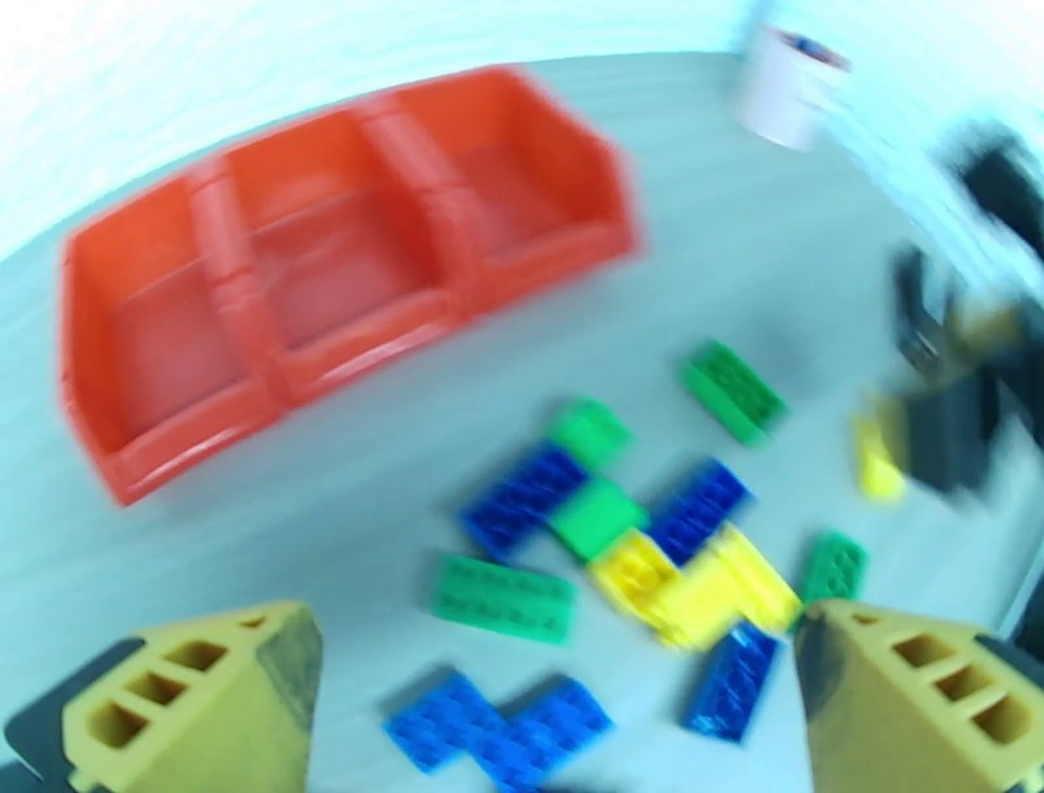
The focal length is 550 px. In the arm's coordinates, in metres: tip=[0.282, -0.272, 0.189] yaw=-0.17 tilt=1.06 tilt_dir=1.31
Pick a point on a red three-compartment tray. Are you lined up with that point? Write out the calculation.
Red three-compartment tray: at (342, 238)
Going straight down, the gripper lands at: (489, 673)
Gap right in the image ~ -0.120 m
Gap up in the image ~ 0.268 m
Image right, in the arm's axes = (cos(yaw), sin(yaw)) = (cos(-0.17), sin(-0.17)) = (0.986, -0.169)
Image up, in the arm's axes = (-sin(yaw), cos(yaw)) = (0.169, 0.986)
Move = gap right * image right + gap up * image up = -0.120 * (0.986, -0.169) + 0.268 * (0.169, 0.986) = (-0.073, 0.285) m
New position = tip + move = (0.282, -0.272) + (-0.073, 0.285) = (0.209, 0.013) m
Length of the move = sqrt((-0.073)**2 + 0.285**2) = 0.294 m
Lined up (within 0.02 m)? 0.294 >= 0.02, so no
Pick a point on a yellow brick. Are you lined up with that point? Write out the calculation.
Yellow brick: at (632, 571)
Going straight down, the gripper lands at: (489, 673)
Gap right in the image ~ 0.068 m
Gap up in the image ~ 0.052 m
Image right, in the arm's axes = (cos(yaw), sin(yaw)) = (cos(-0.17), sin(-0.17)) = (0.986, -0.169)
Image up, in the arm's axes = (-sin(yaw), cos(yaw)) = (0.169, 0.986)
Move = gap right * image right + gap up * image up = 0.068 * (0.986, -0.169) + 0.052 * (0.169, 0.986) = (0.076, 0.040) m
New position = tip + move = (0.282, -0.272) + (0.076, 0.040) = (0.358, -0.232) m
Length of the move = sqrt(0.076**2 + 0.040**2) = 0.086 m
Lined up (within 0.02 m)? 0.086 >= 0.02, so no
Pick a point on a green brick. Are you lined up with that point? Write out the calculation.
Green brick: at (487, 596)
Going straight down, the gripper lands at: (489, 673)
Gap right in the image ~ -0.003 m
Gap up in the image ~ 0.037 m
Image right, in the arm's axes = (cos(yaw), sin(yaw)) = (cos(-0.17), sin(-0.17)) = (0.986, -0.169)
Image up, in the arm's axes = (-sin(yaw), cos(yaw)) = (0.169, 0.986)
Move = gap right * image right + gap up * image up = -0.003 * (0.986, -0.169) + 0.037 * (0.169, 0.986) = (0.003, 0.037) m
New position = tip + move = (0.282, -0.272) + (0.003, 0.037) = (0.285, -0.235) m
Length of the move = sqrt(0.003**2 + 0.037**2) = 0.037 m
Lined up (within 0.02 m)? 0.037 >= 0.02, so no
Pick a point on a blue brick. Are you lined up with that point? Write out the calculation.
Blue brick: at (726, 698)
Going straight down, the gripper lands at: (489, 673)
Gap right in the image ~ 0.119 m
Gap up in the image ~ -0.019 m
Image right, in the arm's axes = (cos(yaw), sin(yaw)) = (cos(-0.17), sin(-0.17)) = (0.986, -0.169)
Image up, in the arm's axes = (-sin(yaw), cos(yaw)) = (0.169, 0.986)
Move = gap right * image right + gap up * image up = 0.119 * (0.986, -0.169) + (-0.019) * (0.169, 0.986) = (0.114, -0.039) m
New position = tip + move = (0.282, -0.272) + (0.114, -0.039) = (0.396, -0.311) m
Length of the move = sqrt(0.114**2 + (-0.039)**2) = 0.120 m
Lined up (within 0.02 m)? 0.120 >= 0.02, so no
